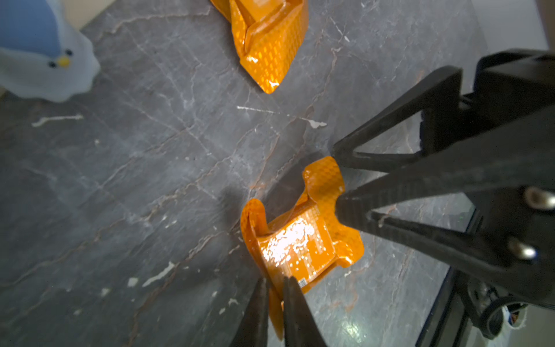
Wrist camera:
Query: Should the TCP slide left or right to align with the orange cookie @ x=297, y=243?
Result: Right.
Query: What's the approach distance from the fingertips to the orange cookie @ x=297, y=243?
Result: Approximately 1.3 cm.
